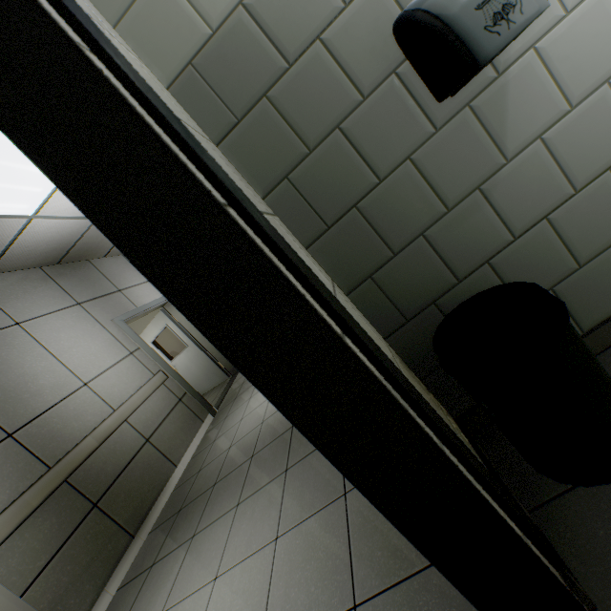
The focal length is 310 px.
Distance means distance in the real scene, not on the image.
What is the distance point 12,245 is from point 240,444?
342 centimetres

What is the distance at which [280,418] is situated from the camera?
119 inches

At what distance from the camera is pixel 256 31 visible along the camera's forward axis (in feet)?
3.40

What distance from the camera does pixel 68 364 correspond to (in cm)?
365

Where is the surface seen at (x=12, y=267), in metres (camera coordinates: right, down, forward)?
(-3.65, -0.47, 3.81)

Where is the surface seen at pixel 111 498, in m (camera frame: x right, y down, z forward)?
(-1.95, 1.94, 3.06)

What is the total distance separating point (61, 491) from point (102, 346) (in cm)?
191

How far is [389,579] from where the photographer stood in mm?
1133

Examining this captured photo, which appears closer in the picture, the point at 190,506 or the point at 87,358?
the point at 190,506

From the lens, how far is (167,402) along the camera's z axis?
175 inches

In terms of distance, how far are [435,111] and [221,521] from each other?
281 cm

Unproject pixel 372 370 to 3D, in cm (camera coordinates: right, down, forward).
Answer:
(14, 13, 62)

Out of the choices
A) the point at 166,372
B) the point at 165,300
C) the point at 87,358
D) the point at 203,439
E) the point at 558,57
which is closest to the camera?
the point at 558,57

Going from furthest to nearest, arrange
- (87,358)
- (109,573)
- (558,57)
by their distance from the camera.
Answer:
(87,358)
(109,573)
(558,57)

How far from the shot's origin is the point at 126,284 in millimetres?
5508

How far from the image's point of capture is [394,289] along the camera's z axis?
1235mm

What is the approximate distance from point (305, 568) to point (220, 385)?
583 cm

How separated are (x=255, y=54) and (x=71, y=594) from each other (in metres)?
3.81

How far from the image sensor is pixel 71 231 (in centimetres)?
409

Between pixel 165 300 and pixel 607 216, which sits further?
pixel 165 300

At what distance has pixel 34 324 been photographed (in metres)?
3.65

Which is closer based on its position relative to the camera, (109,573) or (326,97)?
(326,97)

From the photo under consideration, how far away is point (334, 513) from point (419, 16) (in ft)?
6.67
